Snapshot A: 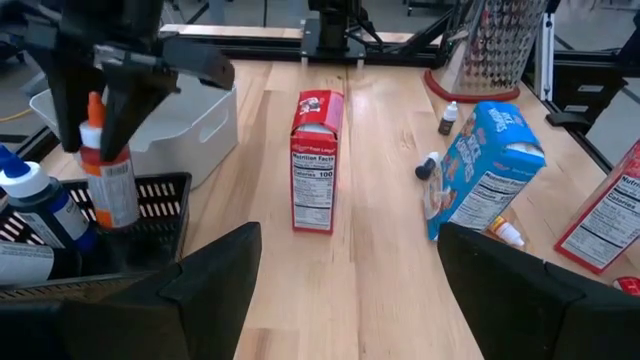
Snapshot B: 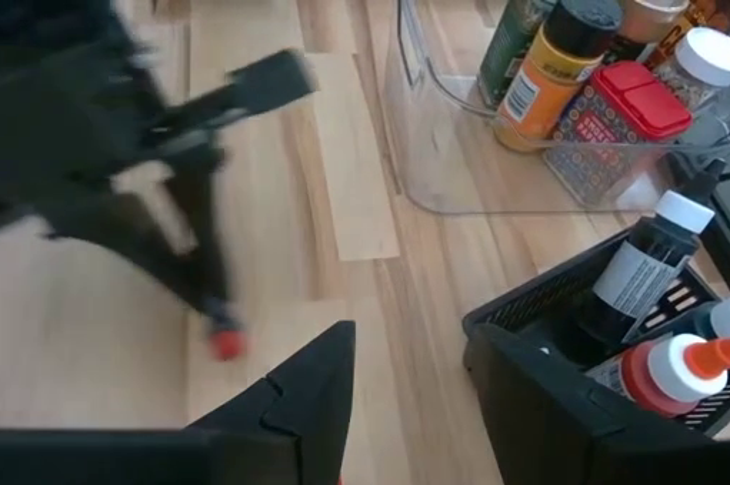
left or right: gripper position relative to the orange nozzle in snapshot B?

Left

